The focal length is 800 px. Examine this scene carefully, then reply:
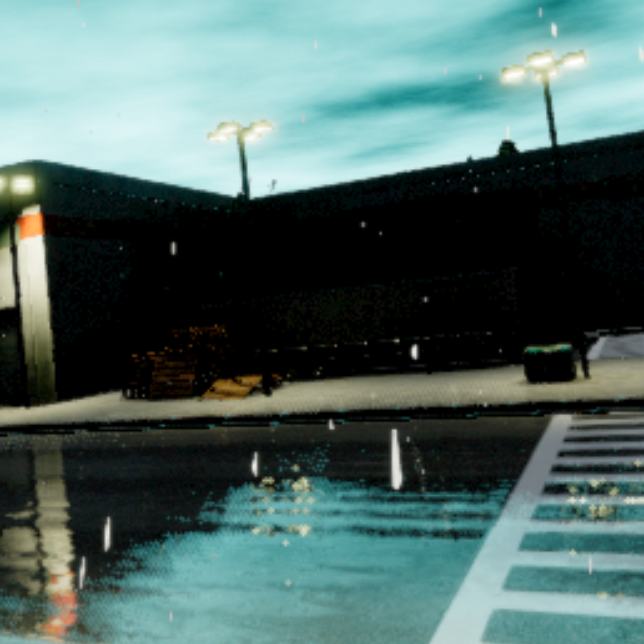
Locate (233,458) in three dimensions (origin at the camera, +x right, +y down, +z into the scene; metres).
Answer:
(-2.18, 3.11, 19.02)

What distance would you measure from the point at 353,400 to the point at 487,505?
1273 centimetres

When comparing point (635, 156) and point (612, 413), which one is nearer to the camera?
point (612, 413)

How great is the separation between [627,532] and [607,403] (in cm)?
1033

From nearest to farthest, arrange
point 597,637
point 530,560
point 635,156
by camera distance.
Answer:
point 597,637 < point 530,560 < point 635,156

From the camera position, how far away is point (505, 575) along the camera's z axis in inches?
390

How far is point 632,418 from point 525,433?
2682mm

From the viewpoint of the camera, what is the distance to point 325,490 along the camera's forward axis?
49.0 ft

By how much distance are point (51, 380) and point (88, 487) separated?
18.9 m

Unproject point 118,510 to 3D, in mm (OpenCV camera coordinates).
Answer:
(-3805, 3397, 14740)

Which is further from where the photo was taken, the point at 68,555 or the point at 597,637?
the point at 68,555

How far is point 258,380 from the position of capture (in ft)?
99.4

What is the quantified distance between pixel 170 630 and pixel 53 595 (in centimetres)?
230

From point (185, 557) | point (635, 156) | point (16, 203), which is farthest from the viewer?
point (635, 156)

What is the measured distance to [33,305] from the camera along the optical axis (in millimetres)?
34670

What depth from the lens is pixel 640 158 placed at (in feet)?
153

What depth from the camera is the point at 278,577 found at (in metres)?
10.4

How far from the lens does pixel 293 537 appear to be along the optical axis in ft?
39.7

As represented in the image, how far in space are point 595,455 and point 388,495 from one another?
14.4 ft

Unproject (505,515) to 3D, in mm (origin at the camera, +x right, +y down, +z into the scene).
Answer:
(2605, 2762, 12392)

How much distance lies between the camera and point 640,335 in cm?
4397

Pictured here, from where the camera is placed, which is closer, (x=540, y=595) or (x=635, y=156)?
(x=540, y=595)

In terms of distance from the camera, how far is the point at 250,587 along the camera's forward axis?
33.2ft
